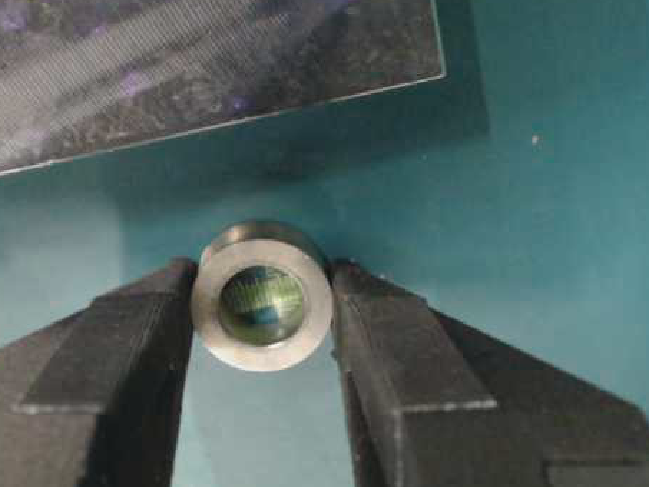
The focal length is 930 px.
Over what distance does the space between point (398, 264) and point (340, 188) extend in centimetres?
1.8

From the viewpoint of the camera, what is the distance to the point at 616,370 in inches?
7.17

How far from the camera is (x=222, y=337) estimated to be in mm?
163

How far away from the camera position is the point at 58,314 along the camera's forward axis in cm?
17.1

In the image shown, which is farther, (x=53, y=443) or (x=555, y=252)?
(x=555, y=252)

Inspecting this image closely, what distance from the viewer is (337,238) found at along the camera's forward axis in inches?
6.69

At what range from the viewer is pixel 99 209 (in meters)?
0.165

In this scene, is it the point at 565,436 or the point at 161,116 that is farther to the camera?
the point at 161,116

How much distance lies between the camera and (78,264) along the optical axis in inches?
6.62

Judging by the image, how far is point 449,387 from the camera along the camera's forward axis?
0.320 feet

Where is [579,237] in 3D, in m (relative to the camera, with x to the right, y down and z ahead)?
(0.046, -0.001, 0.173)

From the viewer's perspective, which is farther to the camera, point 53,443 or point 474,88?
point 474,88

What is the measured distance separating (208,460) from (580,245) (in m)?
0.082

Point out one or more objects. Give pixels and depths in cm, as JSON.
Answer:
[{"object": "washer", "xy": [262, 297], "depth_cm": 17.9}, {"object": "grey metal plate", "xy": [108, 10], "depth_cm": 13.0}, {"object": "teal bench", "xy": [566, 126], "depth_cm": 16.6}]

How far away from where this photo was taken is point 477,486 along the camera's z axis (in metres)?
0.080

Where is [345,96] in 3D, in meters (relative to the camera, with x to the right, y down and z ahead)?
(0.003, -0.021, 0.136)

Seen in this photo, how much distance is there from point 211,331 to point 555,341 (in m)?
0.066

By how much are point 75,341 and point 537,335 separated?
9.7 centimetres
